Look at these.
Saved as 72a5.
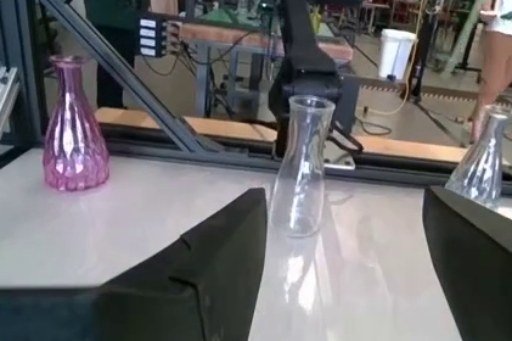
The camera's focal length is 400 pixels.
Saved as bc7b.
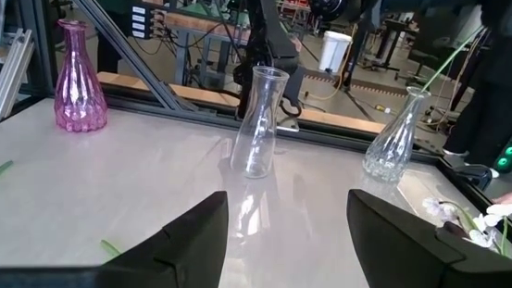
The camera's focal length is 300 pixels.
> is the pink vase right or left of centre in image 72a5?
left
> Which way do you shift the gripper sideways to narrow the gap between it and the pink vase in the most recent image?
left
